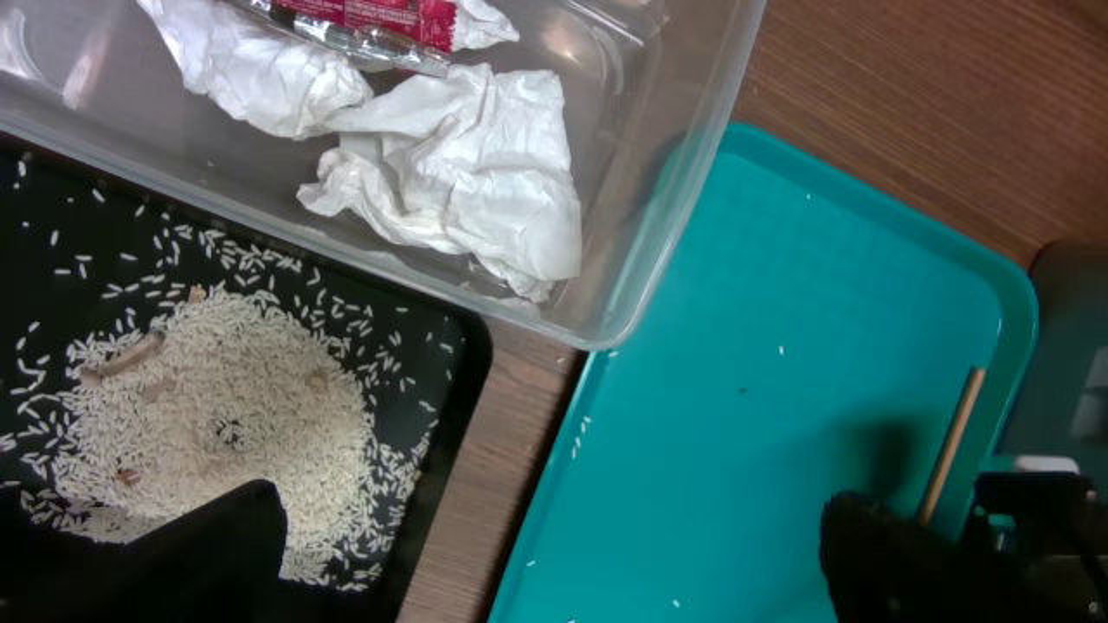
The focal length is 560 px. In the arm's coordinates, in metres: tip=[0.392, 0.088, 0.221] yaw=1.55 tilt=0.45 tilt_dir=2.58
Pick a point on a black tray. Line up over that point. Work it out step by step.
Black tray: pixel (47, 199)
Spot straight below the gripper: (457, 344)
Offset right in the image ~ -0.192 m
Offset up in the image ~ 0.072 m
Image right, in the arm's axes = (cos(yaw), sin(yaw)) = (cos(1.55), sin(1.55)) = (0.021, 1.000)
Image up, in the arm's axes = (-sin(yaw), cos(yaw)) = (-1.000, 0.021)
Move = offset right * image right + offset up * image up = -0.192 * (0.021, 1.000) + 0.072 * (-1.000, 0.021) = (-0.076, -0.190) m
Target = tip + move = (0.392, 0.088) + (-0.076, -0.190) = (0.316, -0.102) m
Distance to move = sqrt((-0.076)**2 + (-0.190)**2) = 0.205 m
Already lined up (within 0.02 m)? 0.205 >= 0.02, so no
